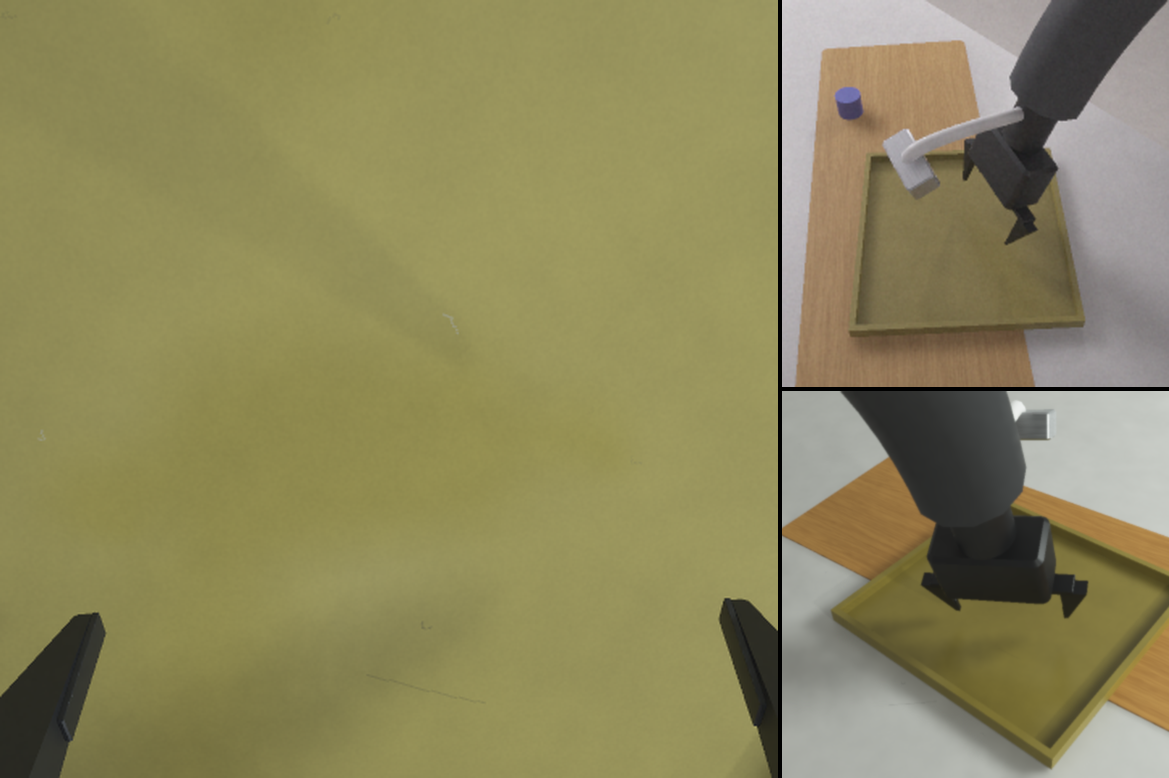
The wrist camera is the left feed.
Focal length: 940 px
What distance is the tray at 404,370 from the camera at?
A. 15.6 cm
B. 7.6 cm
A
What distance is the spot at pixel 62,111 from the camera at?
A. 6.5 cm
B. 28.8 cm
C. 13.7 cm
C
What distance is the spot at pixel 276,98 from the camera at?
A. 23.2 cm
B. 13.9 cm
B
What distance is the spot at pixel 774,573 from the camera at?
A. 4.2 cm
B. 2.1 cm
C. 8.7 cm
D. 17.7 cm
D
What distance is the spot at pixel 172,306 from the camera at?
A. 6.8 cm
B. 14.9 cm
B
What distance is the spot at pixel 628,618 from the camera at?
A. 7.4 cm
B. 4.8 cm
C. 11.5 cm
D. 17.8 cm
D
